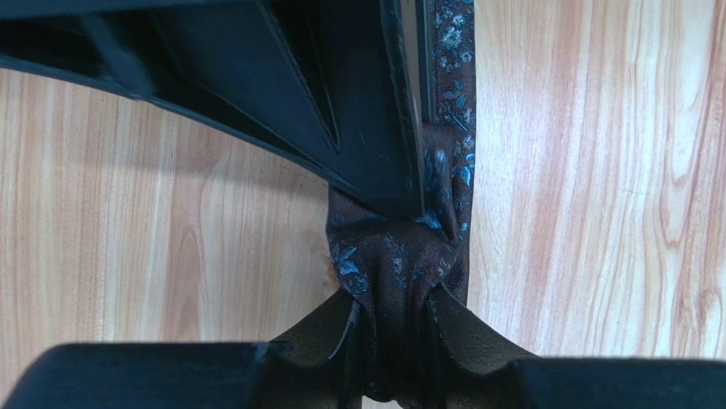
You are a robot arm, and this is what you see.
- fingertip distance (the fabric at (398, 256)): 3.8 cm.
